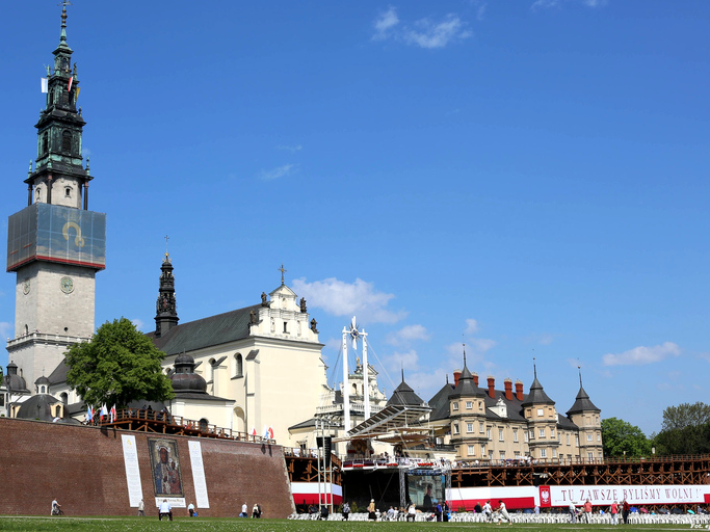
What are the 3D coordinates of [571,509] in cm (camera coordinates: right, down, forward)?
(1542, 1739, 6519)

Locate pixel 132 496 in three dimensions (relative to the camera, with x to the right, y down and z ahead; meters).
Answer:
(-12.31, 12.74, 50.67)

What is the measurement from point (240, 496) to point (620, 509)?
31427mm

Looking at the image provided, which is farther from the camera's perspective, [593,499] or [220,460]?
[593,499]

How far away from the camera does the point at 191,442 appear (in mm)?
56540

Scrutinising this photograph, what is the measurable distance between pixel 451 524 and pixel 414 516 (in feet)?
32.2

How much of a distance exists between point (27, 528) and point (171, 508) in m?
21.7

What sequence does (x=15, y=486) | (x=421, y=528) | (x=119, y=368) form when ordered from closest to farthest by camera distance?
(x=421, y=528) < (x=15, y=486) < (x=119, y=368)

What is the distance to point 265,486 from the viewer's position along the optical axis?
60.2m

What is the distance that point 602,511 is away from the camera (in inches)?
3058

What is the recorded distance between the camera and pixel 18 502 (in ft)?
146

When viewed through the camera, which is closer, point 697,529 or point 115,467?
point 697,529

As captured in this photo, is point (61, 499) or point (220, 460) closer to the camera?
point (61, 499)

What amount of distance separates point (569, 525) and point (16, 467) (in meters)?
27.9

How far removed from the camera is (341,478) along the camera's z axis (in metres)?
70.3

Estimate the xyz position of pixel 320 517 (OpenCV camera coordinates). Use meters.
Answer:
(-2.11, 15.49, 56.20)

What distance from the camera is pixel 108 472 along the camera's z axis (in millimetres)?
50398

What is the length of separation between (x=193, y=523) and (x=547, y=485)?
44279 mm

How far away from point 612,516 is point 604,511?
17735 mm

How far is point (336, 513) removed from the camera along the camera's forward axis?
200ft

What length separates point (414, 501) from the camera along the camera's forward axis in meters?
70.8

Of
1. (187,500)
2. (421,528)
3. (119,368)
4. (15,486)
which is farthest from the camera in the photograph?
(119,368)

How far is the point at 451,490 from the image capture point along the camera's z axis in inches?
2836
